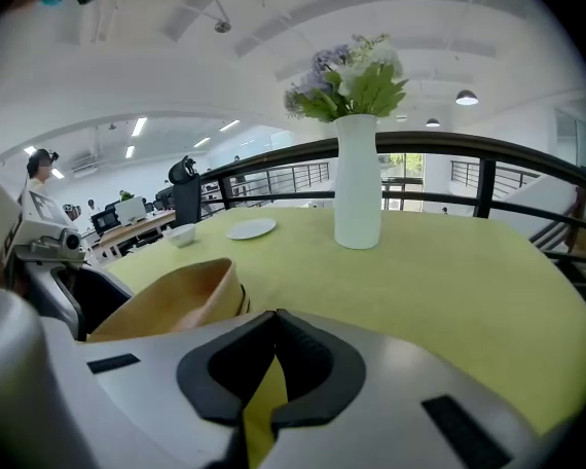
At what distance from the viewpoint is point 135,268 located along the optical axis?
0.31m

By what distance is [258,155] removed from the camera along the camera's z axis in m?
0.77

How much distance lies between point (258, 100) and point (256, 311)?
4487mm

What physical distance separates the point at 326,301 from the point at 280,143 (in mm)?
5735

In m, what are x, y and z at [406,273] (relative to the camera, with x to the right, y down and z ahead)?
(0.176, 0.059, 0.211)

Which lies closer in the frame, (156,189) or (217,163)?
(156,189)

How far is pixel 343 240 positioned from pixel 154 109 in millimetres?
2955

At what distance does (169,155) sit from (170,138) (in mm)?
533

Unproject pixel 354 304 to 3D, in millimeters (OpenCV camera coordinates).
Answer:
(77, 87, 179)

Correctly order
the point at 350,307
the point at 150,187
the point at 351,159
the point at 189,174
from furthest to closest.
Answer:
the point at 150,187 → the point at 189,174 → the point at 351,159 → the point at 350,307

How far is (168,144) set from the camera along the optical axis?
3.33 m

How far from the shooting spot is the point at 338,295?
0.647ft

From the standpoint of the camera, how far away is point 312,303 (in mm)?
190

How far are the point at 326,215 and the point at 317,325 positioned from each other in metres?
0.43

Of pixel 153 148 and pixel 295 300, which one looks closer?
pixel 295 300

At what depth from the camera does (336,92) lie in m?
0.17

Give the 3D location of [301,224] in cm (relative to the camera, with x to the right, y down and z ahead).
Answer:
(2.5, -2.8, 44.4)

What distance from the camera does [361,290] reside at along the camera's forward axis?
19.8 centimetres

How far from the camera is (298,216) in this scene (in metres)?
0.52

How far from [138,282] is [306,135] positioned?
602.1 centimetres

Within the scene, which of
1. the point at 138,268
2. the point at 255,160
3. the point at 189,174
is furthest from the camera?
the point at 189,174

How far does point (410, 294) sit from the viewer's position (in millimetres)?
175

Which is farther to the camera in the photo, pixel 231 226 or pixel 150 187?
pixel 150 187
